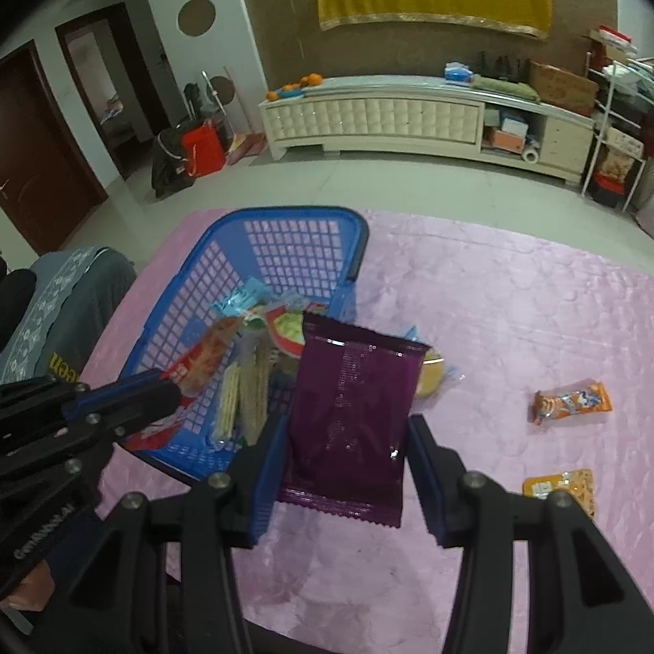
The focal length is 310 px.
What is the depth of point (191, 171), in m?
1.506
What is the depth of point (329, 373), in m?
0.113
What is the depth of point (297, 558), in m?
0.229
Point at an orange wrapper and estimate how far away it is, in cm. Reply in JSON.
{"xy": [591, 398], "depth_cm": 24.1}
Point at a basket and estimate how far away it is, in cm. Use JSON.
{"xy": [309, 250], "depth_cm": 31.6}
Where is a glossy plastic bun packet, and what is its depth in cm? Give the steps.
Location: (356, 378)
Endpoints: (290, 409), (405, 428)
Size in pixels = sqrt((405 - 290)^2 + (428 - 409)^2) = 117 px
Physical size: about 4.2 cm
Distance from the camera = focal length * physical size / size in pixels = 310 * 4.2 / 117 = 11.1 cm
